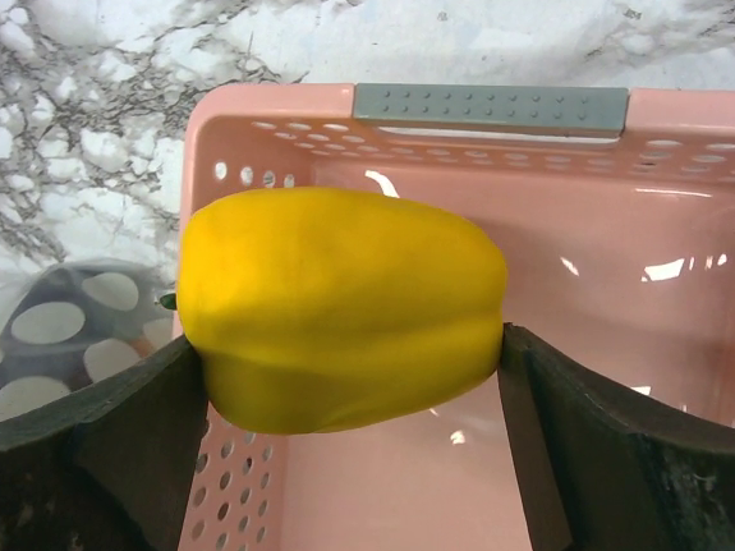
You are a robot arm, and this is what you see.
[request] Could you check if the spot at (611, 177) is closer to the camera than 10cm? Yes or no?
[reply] No
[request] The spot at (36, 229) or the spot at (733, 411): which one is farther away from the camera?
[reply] The spot at (36, 229) lies farther out.
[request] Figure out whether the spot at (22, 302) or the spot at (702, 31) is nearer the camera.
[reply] The spot at (702, 31), it seems.
